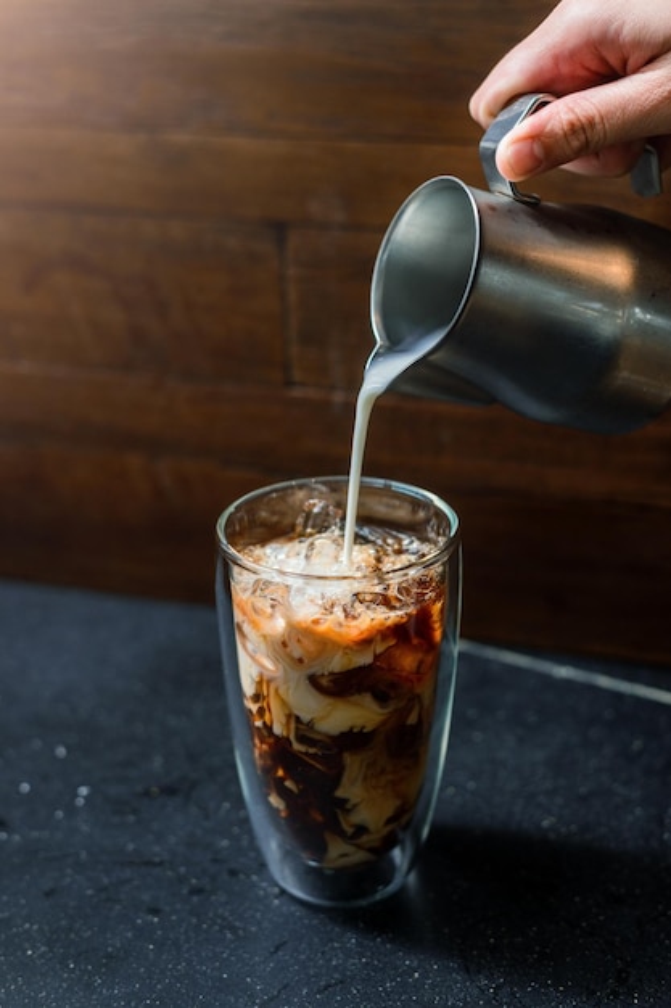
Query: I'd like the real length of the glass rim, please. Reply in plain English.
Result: Around 8.2 cm, longest side.
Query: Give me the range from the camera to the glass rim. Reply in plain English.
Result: Close to 59.8 cm.
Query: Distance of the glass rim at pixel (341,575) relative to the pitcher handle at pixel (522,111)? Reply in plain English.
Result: ~16.8 cm
